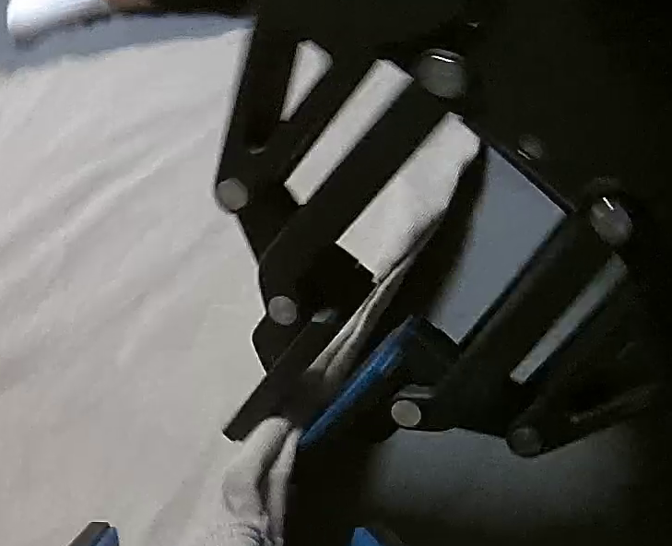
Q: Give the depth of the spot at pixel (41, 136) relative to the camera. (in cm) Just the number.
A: 37.7
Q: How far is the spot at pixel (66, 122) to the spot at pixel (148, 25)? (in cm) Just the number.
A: 12.4
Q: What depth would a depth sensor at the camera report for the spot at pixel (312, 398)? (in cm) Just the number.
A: 16.3
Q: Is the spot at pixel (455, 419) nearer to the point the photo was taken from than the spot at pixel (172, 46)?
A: Yes
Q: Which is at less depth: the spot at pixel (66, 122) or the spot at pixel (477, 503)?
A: spot at pixel (477, 503)
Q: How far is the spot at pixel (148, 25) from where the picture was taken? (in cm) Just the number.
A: 46.3
